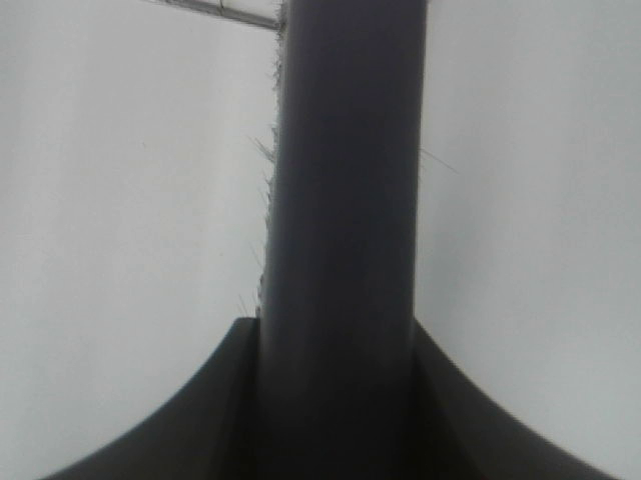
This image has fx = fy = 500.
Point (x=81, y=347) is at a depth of 31.1cm.
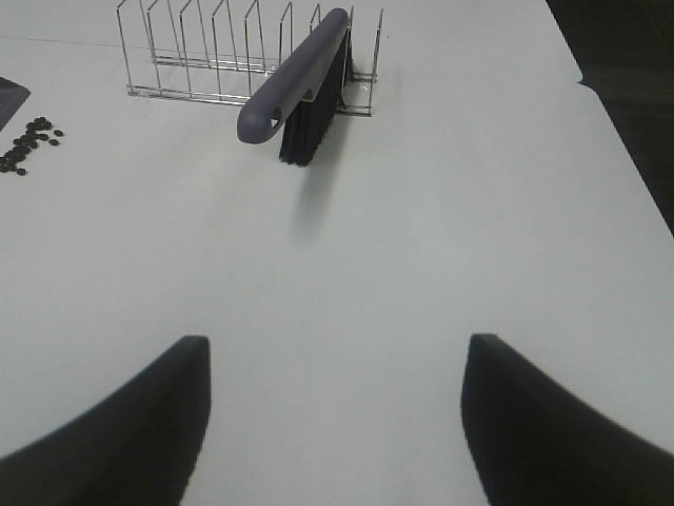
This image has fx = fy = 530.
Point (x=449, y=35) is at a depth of 81.2cm.
